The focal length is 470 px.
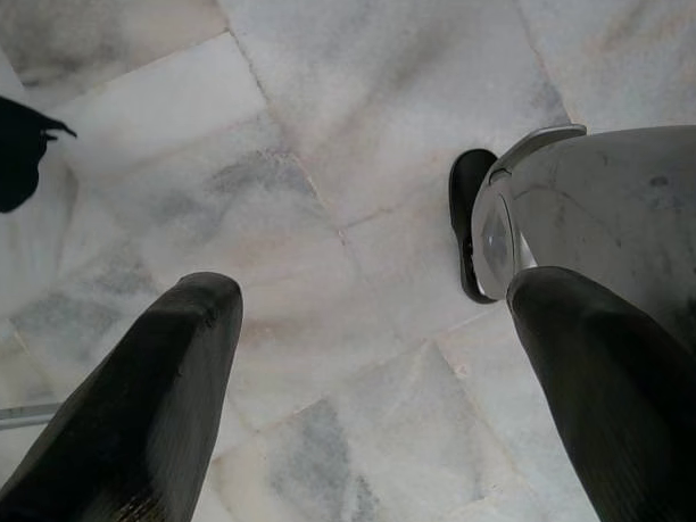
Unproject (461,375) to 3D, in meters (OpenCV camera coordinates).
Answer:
(0.154, 0.157, 0.626)

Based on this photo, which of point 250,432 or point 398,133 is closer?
point 398,133

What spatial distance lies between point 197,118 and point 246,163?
88 mm

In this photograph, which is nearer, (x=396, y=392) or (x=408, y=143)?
(x=408, y=143)

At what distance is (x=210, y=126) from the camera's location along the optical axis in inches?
24.23

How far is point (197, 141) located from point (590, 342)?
62.5 cm

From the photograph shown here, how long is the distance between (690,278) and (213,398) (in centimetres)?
10.8

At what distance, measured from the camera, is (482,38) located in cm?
55.1

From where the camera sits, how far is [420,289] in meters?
0.615

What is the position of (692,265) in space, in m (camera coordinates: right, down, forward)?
(0.080, 0.001, 0.106)

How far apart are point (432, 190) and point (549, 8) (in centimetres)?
24.9

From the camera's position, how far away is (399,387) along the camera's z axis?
25.31 inches

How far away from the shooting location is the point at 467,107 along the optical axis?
566 millimetres

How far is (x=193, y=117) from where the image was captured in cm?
61.6

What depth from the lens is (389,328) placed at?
63.0 cm

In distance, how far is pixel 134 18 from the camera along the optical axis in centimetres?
60.5

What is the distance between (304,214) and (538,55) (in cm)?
34.7

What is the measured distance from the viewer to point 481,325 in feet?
1.999

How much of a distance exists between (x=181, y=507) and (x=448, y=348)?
1.911 feet

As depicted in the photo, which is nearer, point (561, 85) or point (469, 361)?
point (561, 85)

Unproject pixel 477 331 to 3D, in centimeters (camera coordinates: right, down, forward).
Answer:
(17.2, 9.4, 61.2)
